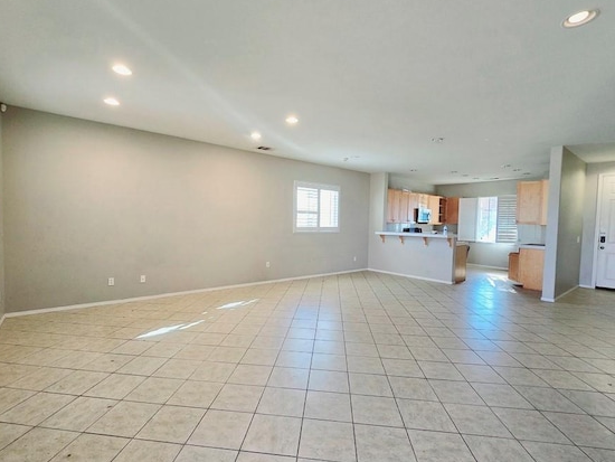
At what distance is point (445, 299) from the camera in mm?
5242

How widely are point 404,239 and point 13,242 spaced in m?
7.27

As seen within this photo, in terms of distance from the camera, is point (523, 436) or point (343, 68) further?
point (343, 68)

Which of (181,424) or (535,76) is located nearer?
(181,424)

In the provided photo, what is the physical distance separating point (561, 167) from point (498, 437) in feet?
16.8

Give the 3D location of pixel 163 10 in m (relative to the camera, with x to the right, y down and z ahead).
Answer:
(-0.95, -1.45, 1.90)

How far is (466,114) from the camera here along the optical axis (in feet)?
12.2

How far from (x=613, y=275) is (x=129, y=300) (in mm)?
9300

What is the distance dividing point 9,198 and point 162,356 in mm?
2982

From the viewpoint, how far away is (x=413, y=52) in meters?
2.39

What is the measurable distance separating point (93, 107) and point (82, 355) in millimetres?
2952

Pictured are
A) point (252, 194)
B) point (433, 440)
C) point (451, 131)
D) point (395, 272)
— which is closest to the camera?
point (433, 440)

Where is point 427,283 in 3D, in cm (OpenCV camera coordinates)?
(261, 116, 657)

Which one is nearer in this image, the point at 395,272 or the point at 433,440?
the point at 433,440

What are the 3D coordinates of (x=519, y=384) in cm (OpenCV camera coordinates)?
(175, 128, 253)

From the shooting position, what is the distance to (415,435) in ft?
6.11

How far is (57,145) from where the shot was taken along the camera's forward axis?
12.5ft

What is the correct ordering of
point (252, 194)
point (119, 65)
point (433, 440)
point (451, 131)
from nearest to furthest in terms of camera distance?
point (433, 440) → point (119, 65) → point (451, 131) → point (252, 194)

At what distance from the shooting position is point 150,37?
7.15 feet

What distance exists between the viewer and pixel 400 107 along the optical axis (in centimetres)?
354

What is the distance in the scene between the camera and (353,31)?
7.02 feet

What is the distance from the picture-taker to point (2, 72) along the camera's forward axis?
271 centimetres

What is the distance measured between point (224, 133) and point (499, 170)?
6680 millimetres
